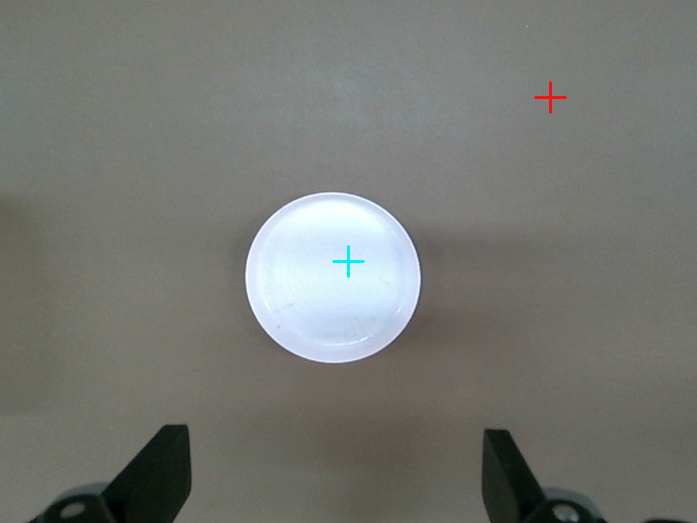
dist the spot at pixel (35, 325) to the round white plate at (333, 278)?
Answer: 0.344 m
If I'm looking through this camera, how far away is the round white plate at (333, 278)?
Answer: 0.541 m
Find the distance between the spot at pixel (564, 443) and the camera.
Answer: 0.570 m
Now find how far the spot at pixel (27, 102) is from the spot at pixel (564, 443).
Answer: 0.701 m
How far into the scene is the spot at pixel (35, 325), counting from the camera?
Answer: 0.578 m
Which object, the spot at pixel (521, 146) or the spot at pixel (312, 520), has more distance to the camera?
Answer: the spot at pixel (312, 520)
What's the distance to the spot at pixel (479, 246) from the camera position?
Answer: 0.537 m
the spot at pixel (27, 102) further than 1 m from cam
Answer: no
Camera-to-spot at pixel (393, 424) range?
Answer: 0.576 m
